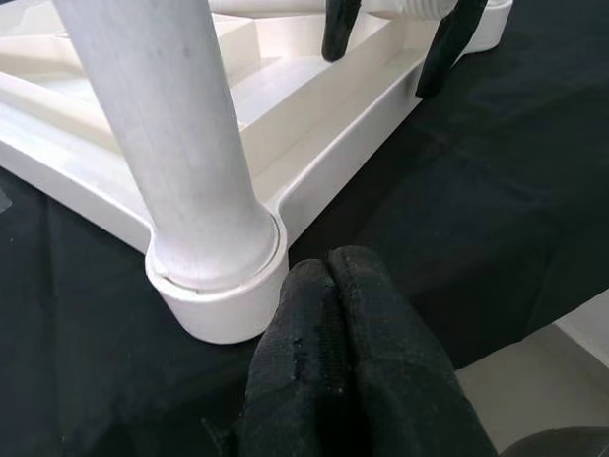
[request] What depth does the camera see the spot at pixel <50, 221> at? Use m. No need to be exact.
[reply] 0.23 m
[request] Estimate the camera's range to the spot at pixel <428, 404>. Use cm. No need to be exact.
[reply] 6 cm
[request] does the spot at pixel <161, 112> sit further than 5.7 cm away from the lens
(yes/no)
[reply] yes
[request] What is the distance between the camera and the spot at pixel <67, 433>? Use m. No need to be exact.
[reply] 0.15 m
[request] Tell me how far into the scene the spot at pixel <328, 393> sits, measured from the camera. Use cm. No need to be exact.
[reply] 6 cm
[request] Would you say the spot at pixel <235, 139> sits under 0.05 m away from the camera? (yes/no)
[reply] no
